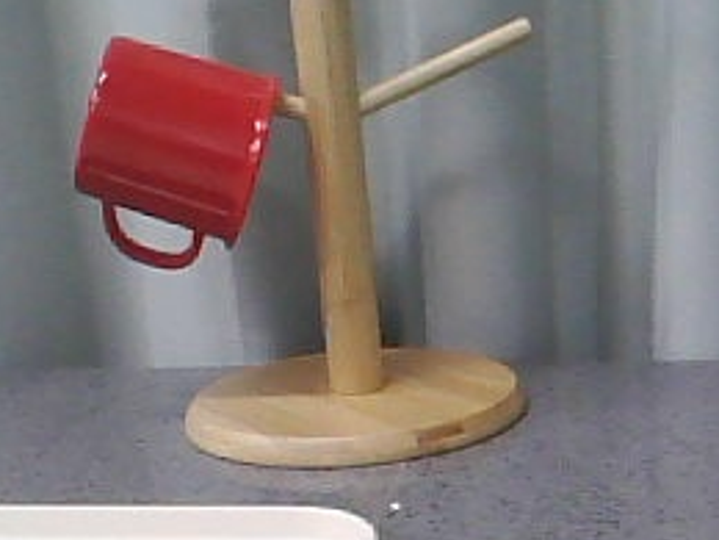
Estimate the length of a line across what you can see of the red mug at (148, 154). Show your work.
Real size ≈ 6.8 cm
Endpoints: (80, 136), (256, 183)
Size in pixels = √((256 − 80)² + (183 − 136)²) = 182 px
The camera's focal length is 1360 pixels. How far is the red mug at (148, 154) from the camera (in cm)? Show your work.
Depth = focal length × real size / size in pixels = 1360 × 6.8 / 182 = 50.8 cm
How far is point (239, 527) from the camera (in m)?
0.46
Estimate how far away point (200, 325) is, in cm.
70.2
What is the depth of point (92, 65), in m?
0.67
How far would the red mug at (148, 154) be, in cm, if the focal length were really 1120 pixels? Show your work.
Depth = focal length × real size / size in pixels = 1120 × 6.8 / 182 = 41.8 cm
